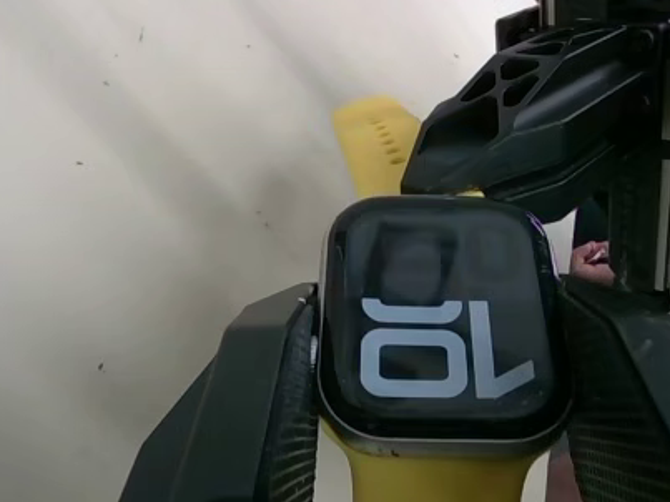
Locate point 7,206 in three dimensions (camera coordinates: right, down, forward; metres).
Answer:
(-0.073, -0.010, 0.150)

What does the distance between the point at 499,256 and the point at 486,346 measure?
0.01m

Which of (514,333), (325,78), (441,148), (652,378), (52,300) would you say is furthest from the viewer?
(325,78)

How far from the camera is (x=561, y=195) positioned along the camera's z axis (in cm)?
12.7

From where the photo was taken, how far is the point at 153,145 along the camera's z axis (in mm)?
188

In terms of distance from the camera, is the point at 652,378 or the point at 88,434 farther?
the point at 88,434

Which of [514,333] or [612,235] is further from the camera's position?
[612,235]

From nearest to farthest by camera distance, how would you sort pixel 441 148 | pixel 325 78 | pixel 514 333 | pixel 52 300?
pixel 514 333 → pixel 441 148 → pixel 52 300 → pixel 325 78

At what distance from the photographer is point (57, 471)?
131 mm

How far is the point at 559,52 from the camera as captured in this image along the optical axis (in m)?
0.12

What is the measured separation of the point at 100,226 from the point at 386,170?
76 millimetres

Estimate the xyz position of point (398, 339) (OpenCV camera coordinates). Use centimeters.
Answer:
(0.8, 1.2, 8.7)

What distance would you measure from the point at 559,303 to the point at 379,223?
0.03m

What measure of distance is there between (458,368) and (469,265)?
0.02 m

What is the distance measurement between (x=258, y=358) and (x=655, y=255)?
0.396ft

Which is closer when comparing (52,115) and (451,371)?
(451,371)

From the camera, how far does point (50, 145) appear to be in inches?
6.50

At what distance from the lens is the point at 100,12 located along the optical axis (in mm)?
198

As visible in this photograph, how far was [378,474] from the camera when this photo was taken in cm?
8.6

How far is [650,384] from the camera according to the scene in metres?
0.06

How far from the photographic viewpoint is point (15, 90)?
0.545 ft

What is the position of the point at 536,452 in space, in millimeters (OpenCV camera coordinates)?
(26, 26, 82)

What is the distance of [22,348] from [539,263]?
0.10m
